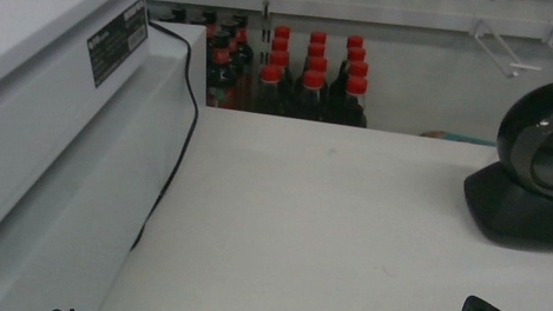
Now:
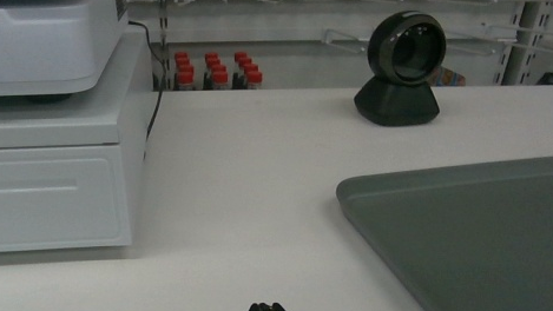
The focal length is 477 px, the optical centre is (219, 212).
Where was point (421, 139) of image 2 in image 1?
[544, 287]
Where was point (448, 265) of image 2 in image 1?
out of view
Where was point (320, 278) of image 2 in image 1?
out of view
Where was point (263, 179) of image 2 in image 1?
out of view
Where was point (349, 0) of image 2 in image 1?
out of view
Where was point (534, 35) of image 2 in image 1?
out of view
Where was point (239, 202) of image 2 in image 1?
out of view
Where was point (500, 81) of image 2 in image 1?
out of view
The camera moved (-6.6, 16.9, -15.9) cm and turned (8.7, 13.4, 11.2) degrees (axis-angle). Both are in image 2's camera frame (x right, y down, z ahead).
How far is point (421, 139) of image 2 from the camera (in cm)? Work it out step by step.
Match in image 1: (544, 287)
Lens distortion: too large to triangulate
Depth by eye ≈ 58.2 cm
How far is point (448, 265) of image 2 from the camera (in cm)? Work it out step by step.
Match in image 1: out of view, so can't triangulate
Depth by eye ≈ 35.3 cm
